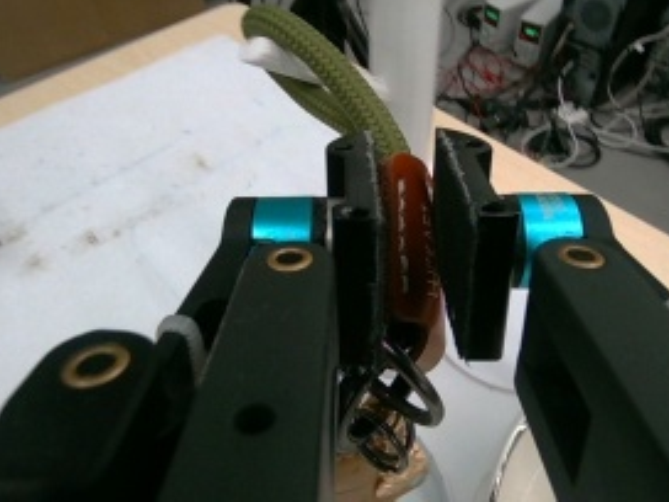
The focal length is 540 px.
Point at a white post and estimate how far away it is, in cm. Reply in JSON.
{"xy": [407, 23], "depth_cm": 15.0}
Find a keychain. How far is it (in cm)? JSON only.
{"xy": [407, 244], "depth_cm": 11.0}
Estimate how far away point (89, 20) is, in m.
1.83
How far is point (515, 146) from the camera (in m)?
1.45
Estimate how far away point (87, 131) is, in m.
0.46
